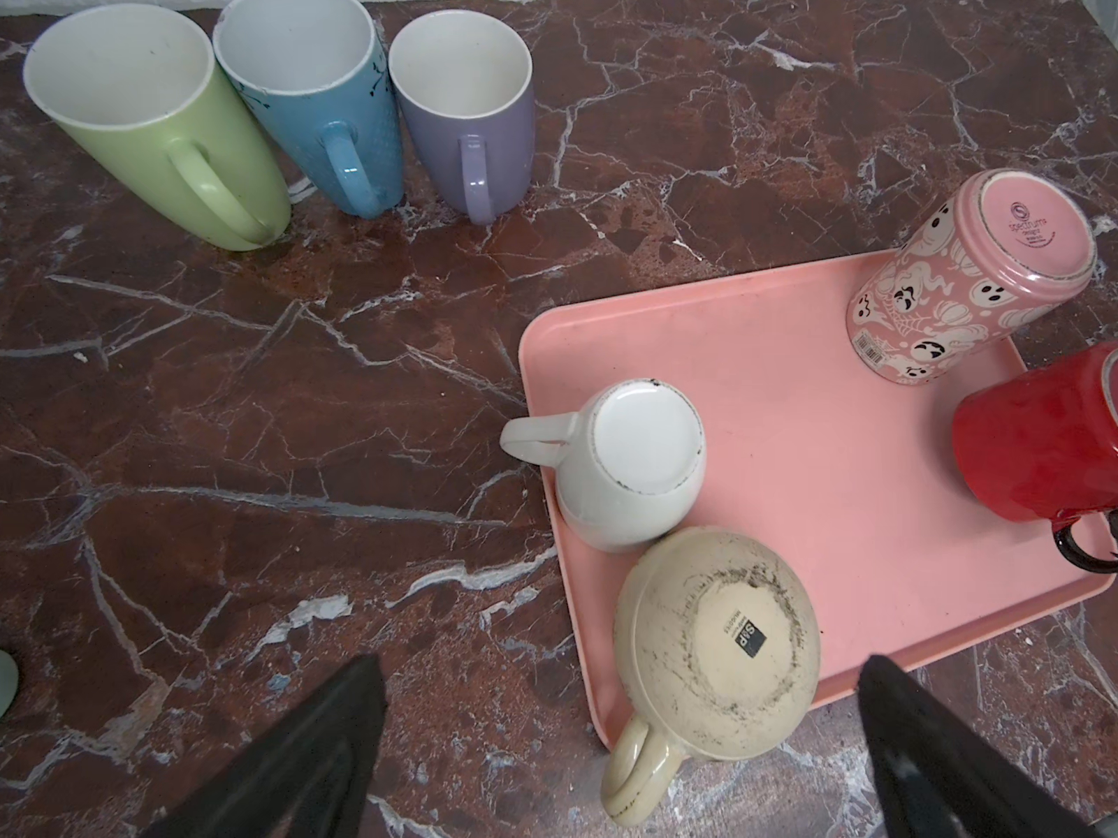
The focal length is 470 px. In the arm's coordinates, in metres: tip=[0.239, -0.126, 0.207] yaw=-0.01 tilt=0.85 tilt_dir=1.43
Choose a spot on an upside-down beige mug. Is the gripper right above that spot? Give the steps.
Upside-down beige mug: pixel (717, 646)
Spot straight below the gripper: (577, 637)
Offset right in the picture ≈ 0.055 m
Offset up in the picture ≈ 0.000 m
Picture right, in the arm's axes = (cos(yaw), sin(yaw)) = (cos(-0.01), sin(-0.01)) = (1.000, -0.010)
Picture up, in the arm's axes = (-sin(yaw), cos(yaw)) = (0.010, 1.000)
Move = offset right × picture right + offset up × picture up = 0.055 × (1.000, -0.010) + 0.000 × (0.010, 1.000) = (0.055, -0.001) m
Goal = tip + move = (0.239, -0.126) + (0.055, -0.001) = (0.294, -0.127) m
Distance to move = √(0.055² + (-0.001)²) = 0.055 m
Lined up (within 0.02 m)? 0.055 ≥ 0.02, so no
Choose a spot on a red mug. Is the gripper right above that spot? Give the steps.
Red mug: pixel (1079, 427)
Spot straight below the gripper: (577, 637)
Offset right in the picture ≈ 0.257 m
Offset up in the picture ≈ 0.097 m
Picture right, in the arm's axes = (cos(yaw), sin(yaw)) = (cos(-0.01), sin(-0.01)) = (1.000, -0.010)
Picture up, in the arm's axes = (-sin(yaw), cos(yaw)) = (0.010, 1.000)
Move = offset right × picture right + offset up × picture up = 0.257 × (1.000, -0.010) + 0.097 × (0.010, 1.000) = (0.258, 0.094) m
Goal = tip + move = (0.239, -0.126) + (0.258, 0.094) = (0.497, -0.032) m
Distance to move = √(0.258² + 0.094²) = 0.275 m
Lined up (within 0.02 m)? 0.275 ≥ 0.02, so no
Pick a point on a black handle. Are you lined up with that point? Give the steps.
Black handle: pixel (1077, 558)
Spot straight below the gripper: (577, 637)
Offset right in the picture ≈ 0.305 m
Offset up in the picture ≈ 0.040 m
Picture right, in the arm's axes = (cos(yaw), sin(yaw)) = (cos(-0.01), sin(-0.01)) = (1.000, -0.010)
Picture up, in the arm's axes = (-sin(yaw), cos(yaw)) = (0.010, 1.000)
Move = offset right × picture right + offset up × picture up = 0.305 × (1.000, -0.010) + 0.040 × (0.010, 1.000) = (0.305, 0.037) m
Goal = tip + move = (0.239, -0.126) + (0.305, 0.037) = (0.544, -0.089) m
Distance to move = √(0.305² + 0.037²) = 0.307 m
Lined up (within 0.02 m)? 0.307 ≥ 0.02, so no
